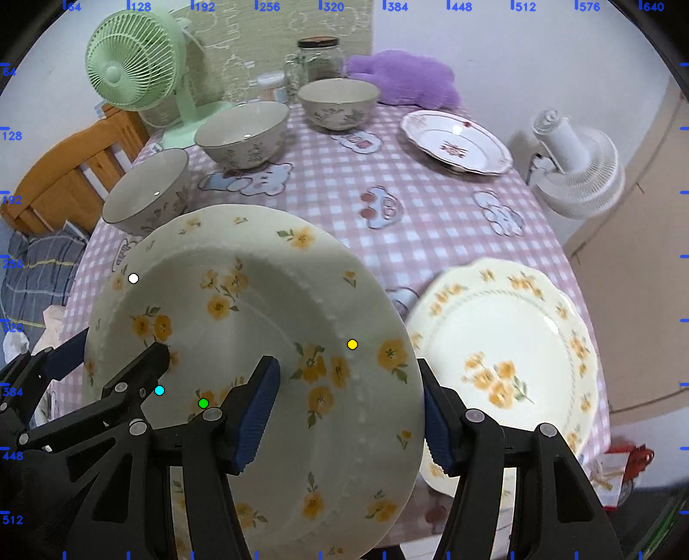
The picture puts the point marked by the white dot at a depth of 0.12 meters.
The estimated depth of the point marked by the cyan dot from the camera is 0.12 meters.
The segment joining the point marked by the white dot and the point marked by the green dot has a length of 0.08 meters.
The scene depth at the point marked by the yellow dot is 0.10 meters.
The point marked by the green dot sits 0.12 meters from the camera.
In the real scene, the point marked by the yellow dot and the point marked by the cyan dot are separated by 0.12 meters, point to point.
